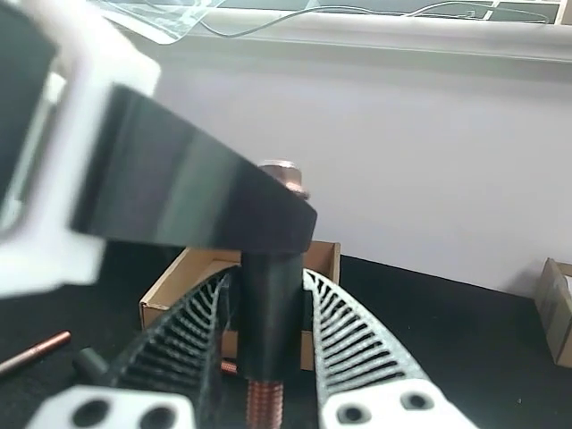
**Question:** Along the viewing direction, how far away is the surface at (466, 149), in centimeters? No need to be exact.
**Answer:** About 43 centimeters.

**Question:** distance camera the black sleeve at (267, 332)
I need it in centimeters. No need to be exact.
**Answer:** About 12 centimeters.

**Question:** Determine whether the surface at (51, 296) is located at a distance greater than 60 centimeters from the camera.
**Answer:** No.

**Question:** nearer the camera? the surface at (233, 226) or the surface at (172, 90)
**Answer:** The surface at (233, 226).

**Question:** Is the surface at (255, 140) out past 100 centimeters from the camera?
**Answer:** No.

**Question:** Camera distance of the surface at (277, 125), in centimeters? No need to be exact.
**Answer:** About 50 centimeters.

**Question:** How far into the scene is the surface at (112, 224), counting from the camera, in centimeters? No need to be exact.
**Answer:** About 7 centimeters.

